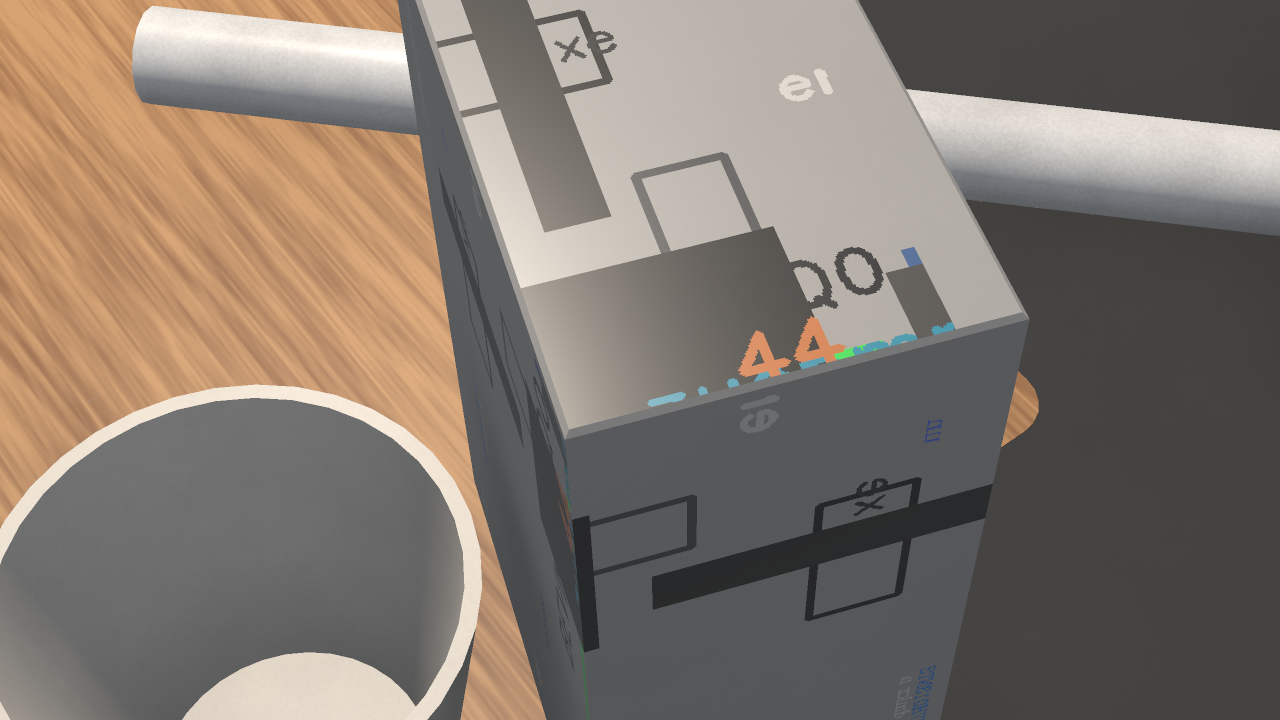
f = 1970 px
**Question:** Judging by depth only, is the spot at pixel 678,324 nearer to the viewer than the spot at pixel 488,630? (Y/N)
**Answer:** Y

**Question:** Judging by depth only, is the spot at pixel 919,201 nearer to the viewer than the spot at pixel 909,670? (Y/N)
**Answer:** Y

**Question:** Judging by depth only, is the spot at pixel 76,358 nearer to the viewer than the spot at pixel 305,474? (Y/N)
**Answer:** N

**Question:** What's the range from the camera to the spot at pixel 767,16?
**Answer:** 11.3 inches

